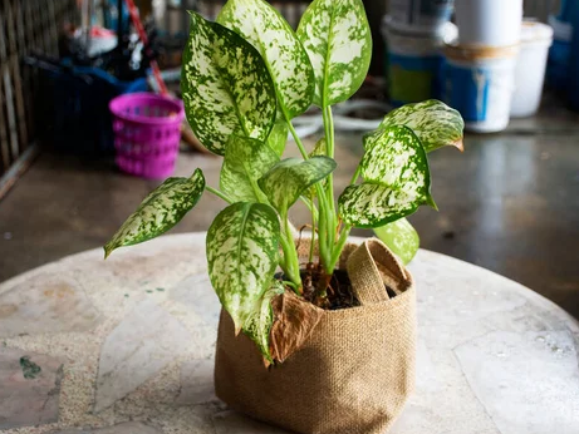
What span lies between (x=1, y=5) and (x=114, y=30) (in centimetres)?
118

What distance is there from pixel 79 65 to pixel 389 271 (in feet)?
9.96

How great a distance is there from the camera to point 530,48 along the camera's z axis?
14.1 ft

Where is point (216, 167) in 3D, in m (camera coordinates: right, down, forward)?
(-0.33, -0.23, 3.75)

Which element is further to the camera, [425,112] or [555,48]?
[555,48]

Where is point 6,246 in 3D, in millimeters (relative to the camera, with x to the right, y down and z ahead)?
(-1043, 109, 3030)

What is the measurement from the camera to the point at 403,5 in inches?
173

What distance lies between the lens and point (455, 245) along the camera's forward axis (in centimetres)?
306

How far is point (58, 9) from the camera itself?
4.33 m

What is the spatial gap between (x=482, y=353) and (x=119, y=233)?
2.11 ft

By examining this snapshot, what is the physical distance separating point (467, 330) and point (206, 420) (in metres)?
0.47

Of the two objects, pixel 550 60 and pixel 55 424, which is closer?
pixel 55 424

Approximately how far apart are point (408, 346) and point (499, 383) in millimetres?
218

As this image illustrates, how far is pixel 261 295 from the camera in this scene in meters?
0.87

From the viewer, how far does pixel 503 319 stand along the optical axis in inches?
53.7

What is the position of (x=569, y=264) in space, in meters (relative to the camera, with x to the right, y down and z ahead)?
(1.01, 0.17, 2.95)

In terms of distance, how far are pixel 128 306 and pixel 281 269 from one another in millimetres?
420

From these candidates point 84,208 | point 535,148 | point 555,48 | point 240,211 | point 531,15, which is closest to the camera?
point 240,211

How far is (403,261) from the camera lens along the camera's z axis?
3.92 feet

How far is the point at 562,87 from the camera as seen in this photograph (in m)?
4.87

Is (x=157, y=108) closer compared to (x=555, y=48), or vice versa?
(x=157, y=108)

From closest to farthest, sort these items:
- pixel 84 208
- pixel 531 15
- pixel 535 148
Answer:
pixel 84 208 < pixel 535 148 < pixel 531 15

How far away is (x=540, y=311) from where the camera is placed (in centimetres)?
138
